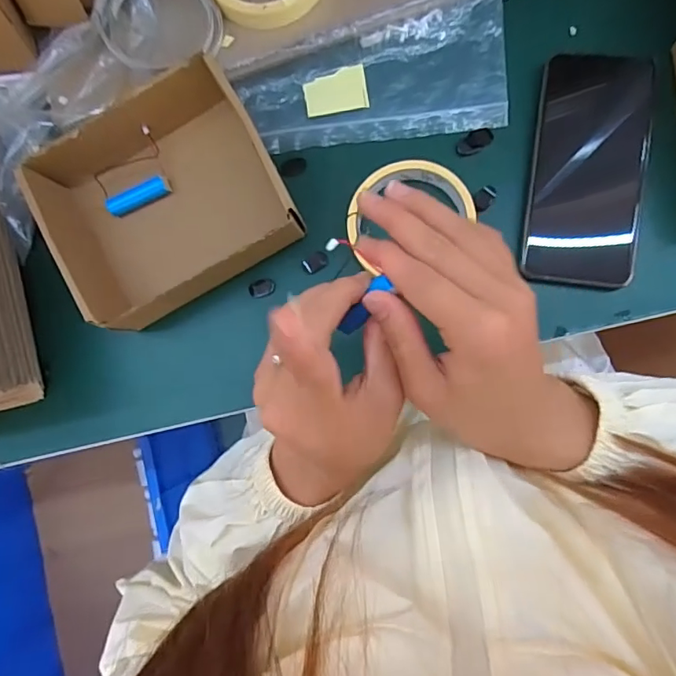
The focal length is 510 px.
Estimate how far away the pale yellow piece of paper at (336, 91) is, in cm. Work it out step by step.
Edges: (303, 96), (366, 85)
Physical span ~ 5.1 cm
Span in pixels = sqrt((366 - 303)**2 + (96 - 85)**2) = 64 px
Distance = focal length * physical span / span in pixels = 510 * 5.1 / 64 = 40.6 cm
